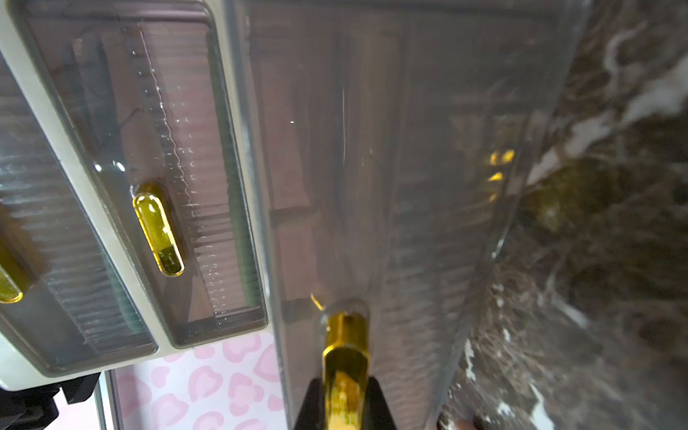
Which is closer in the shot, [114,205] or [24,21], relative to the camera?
[24,21]

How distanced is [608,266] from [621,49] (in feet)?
0.16

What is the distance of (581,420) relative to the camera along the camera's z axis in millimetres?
85

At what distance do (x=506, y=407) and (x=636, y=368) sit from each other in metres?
0.06

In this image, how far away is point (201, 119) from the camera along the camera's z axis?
136 mm

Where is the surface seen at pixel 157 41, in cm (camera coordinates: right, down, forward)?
(-7.4, -6.4, 11.8)

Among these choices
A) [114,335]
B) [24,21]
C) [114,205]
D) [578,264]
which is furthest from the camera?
[114,335]

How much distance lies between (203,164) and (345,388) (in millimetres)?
117

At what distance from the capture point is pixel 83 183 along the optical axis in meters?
0.13

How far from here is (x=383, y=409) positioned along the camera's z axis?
0.08 m

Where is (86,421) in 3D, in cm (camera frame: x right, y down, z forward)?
(-45.5, 33.9, 49.3)

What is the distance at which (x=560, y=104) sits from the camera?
0.267 feet

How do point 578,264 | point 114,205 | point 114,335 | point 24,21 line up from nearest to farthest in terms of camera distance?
point 578,264 → point 24,21 → point 114,205 → point 114,335

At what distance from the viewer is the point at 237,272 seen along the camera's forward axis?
0.18 meters

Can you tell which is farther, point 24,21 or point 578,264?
point 24,21

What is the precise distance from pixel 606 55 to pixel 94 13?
0.530 feet

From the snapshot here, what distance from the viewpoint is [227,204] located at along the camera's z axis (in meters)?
0.16

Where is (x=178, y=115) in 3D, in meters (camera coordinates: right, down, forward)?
(-0.074, -0.041, 0.132)

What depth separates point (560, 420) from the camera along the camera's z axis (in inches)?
3.59

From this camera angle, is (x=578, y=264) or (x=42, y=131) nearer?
(x=578, y=264)

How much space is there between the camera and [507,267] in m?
0.11

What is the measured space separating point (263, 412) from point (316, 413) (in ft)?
1.99
